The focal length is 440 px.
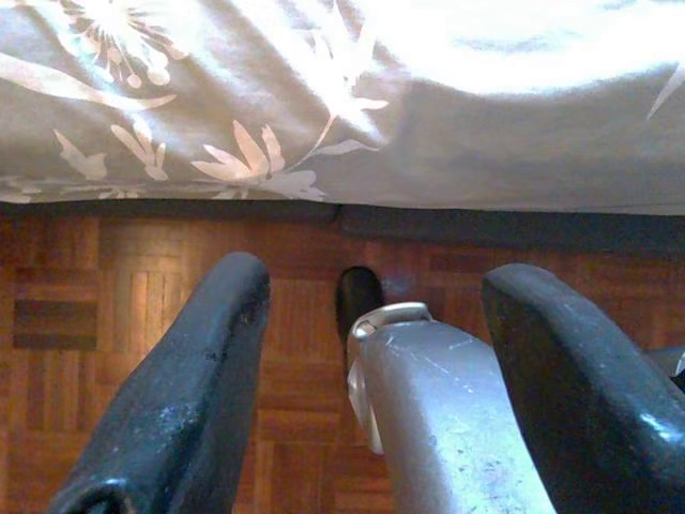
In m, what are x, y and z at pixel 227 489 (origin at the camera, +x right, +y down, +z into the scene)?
(-0.018, 0.037, 0.068)

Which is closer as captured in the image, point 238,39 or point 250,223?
point 238,39

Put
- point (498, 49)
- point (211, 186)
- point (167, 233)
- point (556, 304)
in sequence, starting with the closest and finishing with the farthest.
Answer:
point (556, 304), point (498, 49), point (211, 186), point (167, 233)

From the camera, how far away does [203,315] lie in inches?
2.82

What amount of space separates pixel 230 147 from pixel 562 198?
23.0 centimetres

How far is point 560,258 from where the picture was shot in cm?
68.3

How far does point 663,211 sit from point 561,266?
356 millimetres

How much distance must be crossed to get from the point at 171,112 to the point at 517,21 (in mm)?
180

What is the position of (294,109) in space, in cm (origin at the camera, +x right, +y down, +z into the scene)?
(-2.6, -7.5, 22.5)

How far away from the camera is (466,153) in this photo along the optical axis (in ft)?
0.799

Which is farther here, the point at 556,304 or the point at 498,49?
the point at 498,49

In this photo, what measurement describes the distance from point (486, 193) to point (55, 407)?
71.7 centimetres

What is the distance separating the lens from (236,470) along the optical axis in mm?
73

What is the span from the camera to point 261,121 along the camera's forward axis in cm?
23.1

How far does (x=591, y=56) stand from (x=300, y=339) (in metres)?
0.546

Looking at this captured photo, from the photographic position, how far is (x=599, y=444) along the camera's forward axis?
61mm

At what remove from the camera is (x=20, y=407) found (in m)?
0.666

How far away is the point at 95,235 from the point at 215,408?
2.299 ft

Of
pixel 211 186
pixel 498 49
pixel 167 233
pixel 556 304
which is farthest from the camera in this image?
pixel 167 233

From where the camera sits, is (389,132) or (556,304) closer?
(556,304)

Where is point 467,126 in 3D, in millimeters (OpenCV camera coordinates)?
(64, -66, 224)

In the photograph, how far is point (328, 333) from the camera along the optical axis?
26.36 inches

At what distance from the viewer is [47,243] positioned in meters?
0.661
